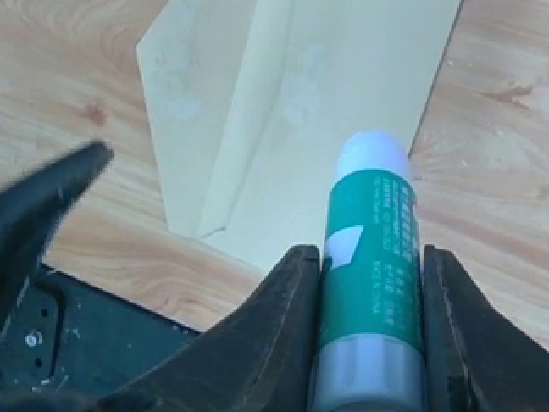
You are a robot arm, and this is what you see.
As for the green glue stick seen at (371, 234) and the spot at (444, 165), the farther away is the spot at (444, 165).
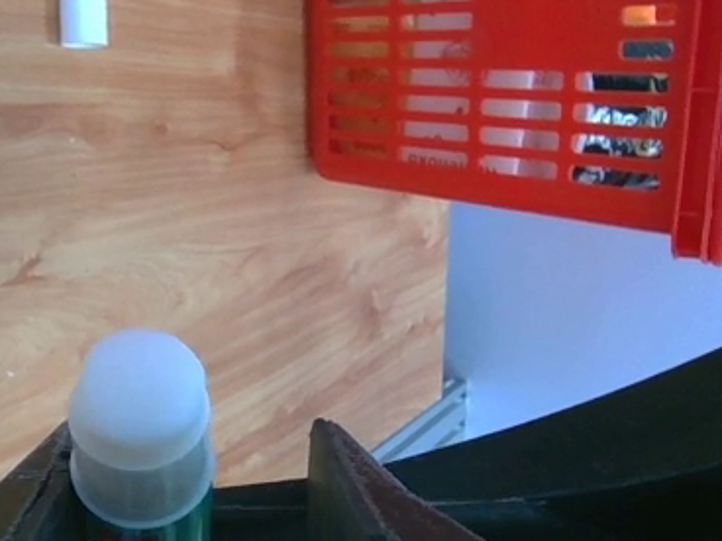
As for the green-labelled glue stick seen at (142, 481) and the small white cap seen at (85, 14), the farther away is the small white cap.
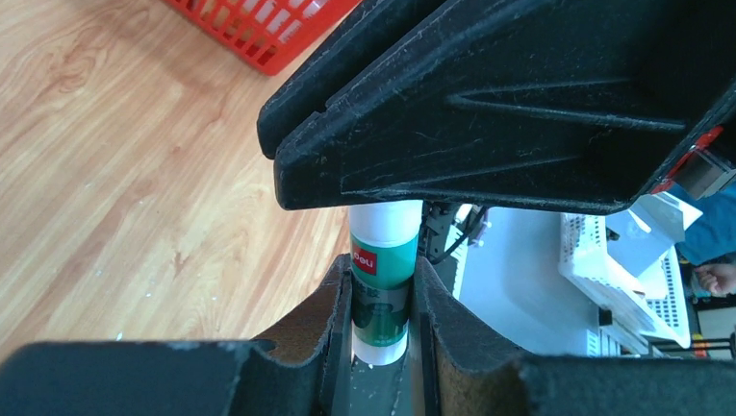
As for the green-and-white glue stick seen at (384, 268) and the spot at (68, 66), the farther away is the spot at (68, 66).
